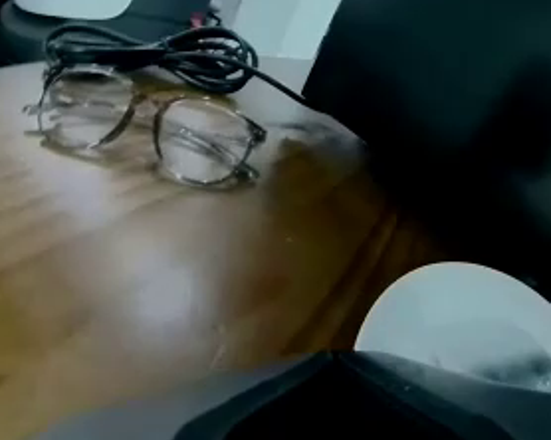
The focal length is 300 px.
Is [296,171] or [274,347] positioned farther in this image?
[296,171]

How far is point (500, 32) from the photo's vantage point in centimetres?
15.2

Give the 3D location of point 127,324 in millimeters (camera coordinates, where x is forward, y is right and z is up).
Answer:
(104, -54, -37)

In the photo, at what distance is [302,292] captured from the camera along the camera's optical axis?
14.0cm

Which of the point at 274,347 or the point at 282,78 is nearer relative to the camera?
the point at 274,347

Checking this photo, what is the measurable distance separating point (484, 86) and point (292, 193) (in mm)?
163

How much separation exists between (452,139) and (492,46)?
0.08m

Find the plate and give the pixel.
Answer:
[462,322]

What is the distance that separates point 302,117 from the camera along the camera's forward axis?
0.30 m

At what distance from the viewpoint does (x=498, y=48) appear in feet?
0.51

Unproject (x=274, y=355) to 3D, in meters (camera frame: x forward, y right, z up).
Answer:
(0.113, -0.002, -0.053)

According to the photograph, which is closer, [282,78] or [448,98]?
[448,98]

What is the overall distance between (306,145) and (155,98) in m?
0.13

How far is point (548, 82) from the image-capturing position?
14.2 cm

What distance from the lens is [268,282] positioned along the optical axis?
0.14 m

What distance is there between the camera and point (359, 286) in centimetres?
15.5

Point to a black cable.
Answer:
[157,56]

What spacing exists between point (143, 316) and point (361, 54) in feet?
0.79

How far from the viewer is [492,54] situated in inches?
6.34
